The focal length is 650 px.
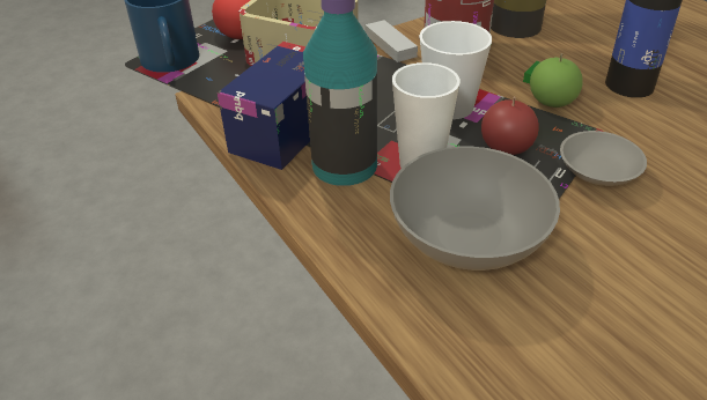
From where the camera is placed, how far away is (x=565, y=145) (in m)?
0.68

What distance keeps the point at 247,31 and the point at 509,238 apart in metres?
0.44

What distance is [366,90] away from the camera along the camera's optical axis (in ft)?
1.97

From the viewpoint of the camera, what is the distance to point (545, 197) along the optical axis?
585 mm

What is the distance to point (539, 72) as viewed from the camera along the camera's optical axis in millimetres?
739

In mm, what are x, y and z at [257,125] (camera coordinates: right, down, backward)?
(-97, -76, -661)

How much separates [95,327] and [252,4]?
44.53 inches

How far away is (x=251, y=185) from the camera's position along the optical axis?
674mm

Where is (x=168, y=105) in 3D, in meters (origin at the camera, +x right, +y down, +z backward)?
(-0.685, -0.351, -2.427)

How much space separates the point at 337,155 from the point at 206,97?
0.24 metres

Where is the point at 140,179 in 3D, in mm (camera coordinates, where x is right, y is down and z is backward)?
(-678, -66, -2103)

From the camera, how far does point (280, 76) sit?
0.68m

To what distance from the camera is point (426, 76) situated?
0.65m

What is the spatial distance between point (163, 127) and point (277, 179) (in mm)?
1761

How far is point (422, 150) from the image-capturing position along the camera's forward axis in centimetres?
64.4

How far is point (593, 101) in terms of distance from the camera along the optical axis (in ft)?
2.55
